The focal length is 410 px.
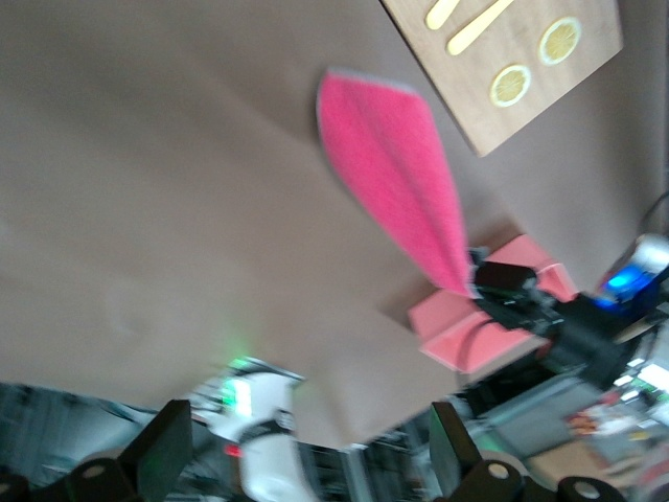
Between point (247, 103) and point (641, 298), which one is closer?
point (641, 298)

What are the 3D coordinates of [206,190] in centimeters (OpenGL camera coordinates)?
(-18.5, 9.1, -56.8)

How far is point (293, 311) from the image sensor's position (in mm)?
815

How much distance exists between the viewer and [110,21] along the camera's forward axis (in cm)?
40.4

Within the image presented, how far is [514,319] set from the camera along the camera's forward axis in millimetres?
495

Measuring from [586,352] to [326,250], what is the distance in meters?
0.422

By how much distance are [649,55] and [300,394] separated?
1.005 meters

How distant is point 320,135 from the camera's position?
0.560 metres

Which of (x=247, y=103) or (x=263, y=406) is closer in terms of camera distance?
(x=247, y=103)

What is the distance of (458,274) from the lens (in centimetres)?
52.2

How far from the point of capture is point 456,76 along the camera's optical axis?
1.814 feet

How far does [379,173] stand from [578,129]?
0.399m

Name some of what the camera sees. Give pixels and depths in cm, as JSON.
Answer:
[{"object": "cloth", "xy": [391, 173], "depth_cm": 54.8}]

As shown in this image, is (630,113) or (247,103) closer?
(247,103)

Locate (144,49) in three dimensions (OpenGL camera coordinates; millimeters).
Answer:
(-207, 220, -429)

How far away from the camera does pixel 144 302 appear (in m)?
0.686

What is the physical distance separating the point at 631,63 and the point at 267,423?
0.917m

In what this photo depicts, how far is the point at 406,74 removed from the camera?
21.03 inches
